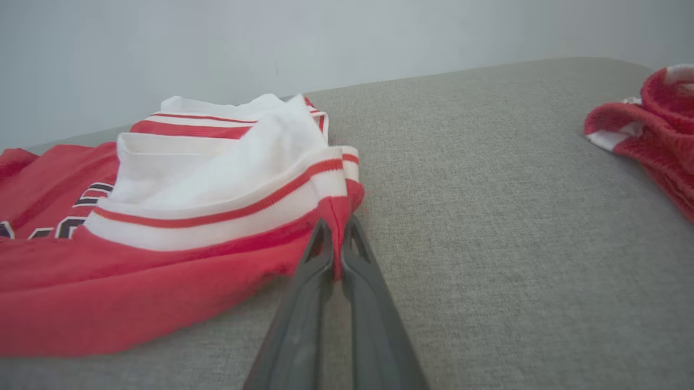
Between pixel (90,171) and pixel (424,301), the one lying at greater depth is pixel (90,171).
The distance between the lens and pixel (224,323) is twelve centimetres.
The z-distance from the camera to pixel (613,107) is fifteen centimetres.
Pixel (379,210) appears at a camera distance of fifteen centimetres.
